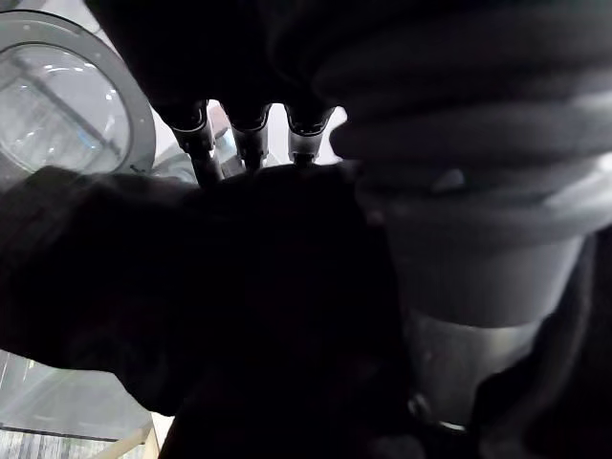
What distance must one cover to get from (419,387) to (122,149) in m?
0.848

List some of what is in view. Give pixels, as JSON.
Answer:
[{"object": "dark cloth", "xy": [192, 288]}]

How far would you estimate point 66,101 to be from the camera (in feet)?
2.052

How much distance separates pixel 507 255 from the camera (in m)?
0.056

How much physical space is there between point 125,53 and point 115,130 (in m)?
0.765

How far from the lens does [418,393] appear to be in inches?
3.35

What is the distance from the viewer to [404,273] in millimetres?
68

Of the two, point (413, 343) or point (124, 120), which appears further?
point (124, 120)

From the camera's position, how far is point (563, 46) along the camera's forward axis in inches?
1.57

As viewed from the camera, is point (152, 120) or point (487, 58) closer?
point (487, 58)

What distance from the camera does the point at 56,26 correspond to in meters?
0.554

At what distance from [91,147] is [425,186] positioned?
866 millimetres

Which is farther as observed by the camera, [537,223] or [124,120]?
[124,120]

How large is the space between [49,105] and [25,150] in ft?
0.408

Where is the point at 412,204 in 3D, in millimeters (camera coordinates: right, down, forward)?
(20, -7, 58)

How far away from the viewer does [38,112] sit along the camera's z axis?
619 mm

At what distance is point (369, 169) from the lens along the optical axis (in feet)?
0.206

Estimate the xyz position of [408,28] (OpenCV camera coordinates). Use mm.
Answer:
(15, -33, 45)
